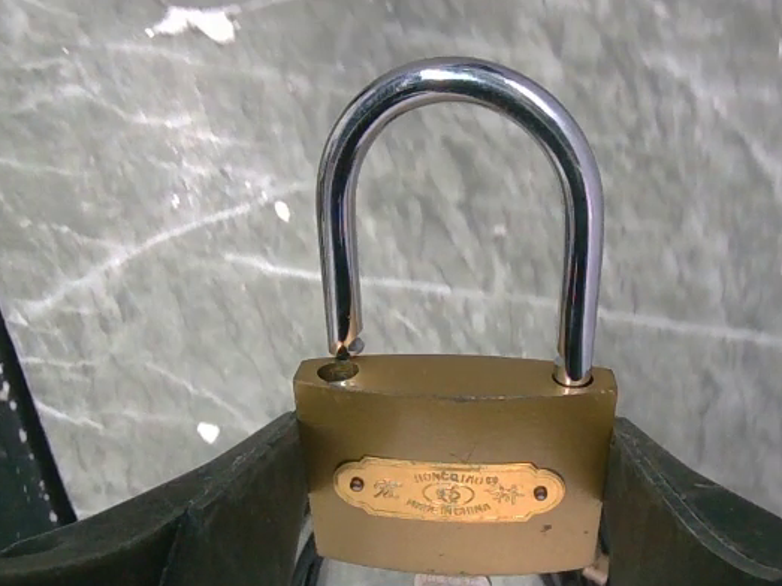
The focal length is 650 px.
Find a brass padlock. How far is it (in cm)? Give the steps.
Position in the image: (458, 441)
Endpoints: (456, 59), (456, 574)
Apparent size = 574 - 59 = 515 px
True size: about 10.9 cm
Distance from the camera = focal length * true size / apparent size = 650 * 10.9 / 515 = 13.8 cm
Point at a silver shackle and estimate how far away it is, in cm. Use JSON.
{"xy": [435, 79], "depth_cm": 11.2}
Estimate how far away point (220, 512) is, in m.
0.093
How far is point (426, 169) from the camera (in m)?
0.282
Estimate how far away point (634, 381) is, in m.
0.300
